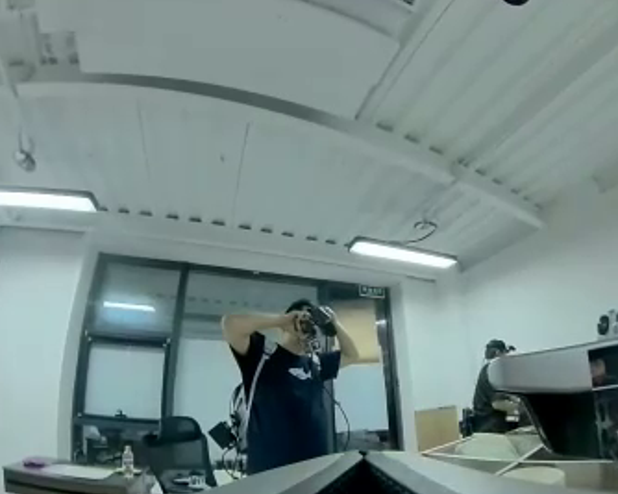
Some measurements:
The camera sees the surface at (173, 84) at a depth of 164.5 cm.
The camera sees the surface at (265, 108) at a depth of 180.6 cm.
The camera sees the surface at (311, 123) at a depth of 189.2 cm.
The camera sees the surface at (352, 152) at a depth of 229.7 cm.
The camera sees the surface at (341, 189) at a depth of 270.4 cm.
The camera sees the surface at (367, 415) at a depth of 306.5 cm.
